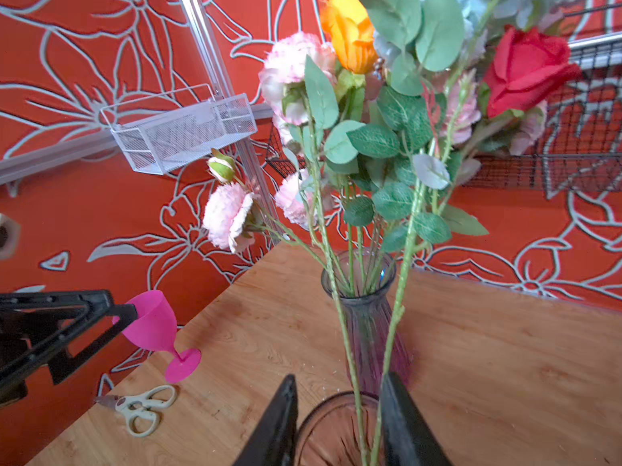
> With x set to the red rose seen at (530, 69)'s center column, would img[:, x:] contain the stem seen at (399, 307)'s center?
no
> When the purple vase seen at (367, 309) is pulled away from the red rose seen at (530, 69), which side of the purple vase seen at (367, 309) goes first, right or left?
left
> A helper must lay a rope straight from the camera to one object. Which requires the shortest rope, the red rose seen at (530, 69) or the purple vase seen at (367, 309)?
the red rose
